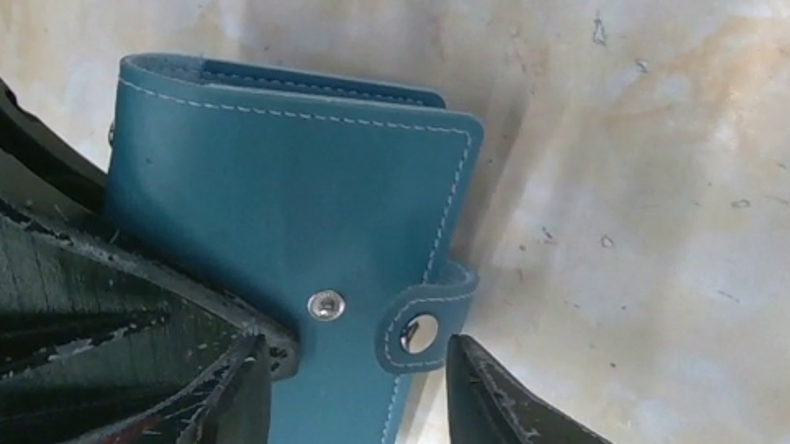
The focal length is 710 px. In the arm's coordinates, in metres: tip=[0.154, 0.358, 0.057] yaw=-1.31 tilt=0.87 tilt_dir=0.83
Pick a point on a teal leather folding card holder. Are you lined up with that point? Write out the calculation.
Teal leather folding card holder: at (287, 176)
Spot straight below the gripper: (393, 331)
Error right in the picture: about -0.011 m
Error up in the picture: about 0.036 m
Picture right, in the arm's axes = (cos(yaw), sin(yaw)) = (cos(-1.31), sin(-1.31)) = (0.258, -0.966)
Picture up, in the arm's axes = (-sin(yaw), cos(yaw)) = (0.966, 0.258)
Move = error right * picture right + error up * picture up = -0.011 * (0.258, -0.966) + 0.036 * (0.966, 0.258) = (0.032, 0.020) m
Target = tip + move = (0.154, 0.358) + (0.032, 0.020) = (0.186, 0.378) m
Distance to move = sqrt(0.032^2 + 0.020^2) = 0.038 m
Lined up (within 0.02 m)? 0.038 >= 0.02, so no
